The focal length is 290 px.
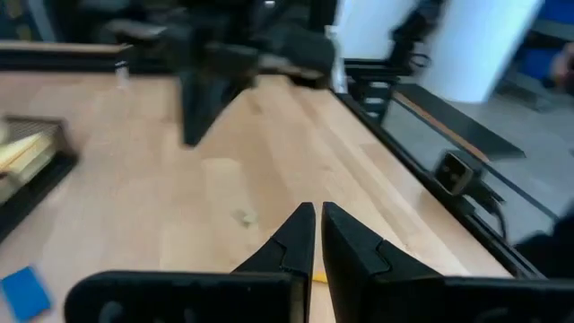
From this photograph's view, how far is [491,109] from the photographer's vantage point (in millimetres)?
2905

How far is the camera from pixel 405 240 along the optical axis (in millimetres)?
307

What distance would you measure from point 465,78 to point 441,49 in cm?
36.8

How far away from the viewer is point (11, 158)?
0.277 metres

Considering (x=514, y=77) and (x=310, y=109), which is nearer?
(x=310, y=109)

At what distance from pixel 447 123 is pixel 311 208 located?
2766 millimetres

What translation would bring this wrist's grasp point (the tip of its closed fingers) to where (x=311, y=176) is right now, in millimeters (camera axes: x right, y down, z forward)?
(18, -4, 267)

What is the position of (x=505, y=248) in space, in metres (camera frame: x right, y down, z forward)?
(0.236, 0.092, 0.314)

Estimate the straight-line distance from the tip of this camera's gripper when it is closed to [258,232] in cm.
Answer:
19.3

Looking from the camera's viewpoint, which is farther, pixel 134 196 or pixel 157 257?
pixel 134 196

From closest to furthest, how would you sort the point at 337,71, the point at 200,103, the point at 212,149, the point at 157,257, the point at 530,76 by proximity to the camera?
1. the point at 200,103
2. the point at 157,257
3. the point at 212,149
4. the point at 337,71
5. the point at 530,76

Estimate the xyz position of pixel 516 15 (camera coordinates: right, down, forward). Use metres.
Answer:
(1.953, -1.281, 2.475)

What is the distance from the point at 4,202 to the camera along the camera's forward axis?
0.818 ft

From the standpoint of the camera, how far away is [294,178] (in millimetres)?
369

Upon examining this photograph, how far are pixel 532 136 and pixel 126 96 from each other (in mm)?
3119

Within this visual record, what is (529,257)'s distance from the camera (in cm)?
30.9

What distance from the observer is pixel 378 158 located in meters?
0.432

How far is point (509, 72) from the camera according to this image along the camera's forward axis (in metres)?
3.230

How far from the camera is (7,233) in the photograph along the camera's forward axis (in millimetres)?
253

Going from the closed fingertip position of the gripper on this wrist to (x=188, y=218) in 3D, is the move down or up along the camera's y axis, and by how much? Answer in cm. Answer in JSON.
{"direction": "down", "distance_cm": 3.6}

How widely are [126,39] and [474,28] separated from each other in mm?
3149

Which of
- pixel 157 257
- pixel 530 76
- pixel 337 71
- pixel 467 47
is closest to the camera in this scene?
pixel 157 257

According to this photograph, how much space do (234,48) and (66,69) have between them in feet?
1.651

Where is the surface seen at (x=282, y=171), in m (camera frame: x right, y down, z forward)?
(-0.009, 0.010, 0.376)

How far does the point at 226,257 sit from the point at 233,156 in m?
0.159

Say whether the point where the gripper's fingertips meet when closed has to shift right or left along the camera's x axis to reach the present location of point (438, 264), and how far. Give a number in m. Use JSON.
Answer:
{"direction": "right", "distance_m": 0.138}

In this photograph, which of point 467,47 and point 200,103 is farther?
point 467,47
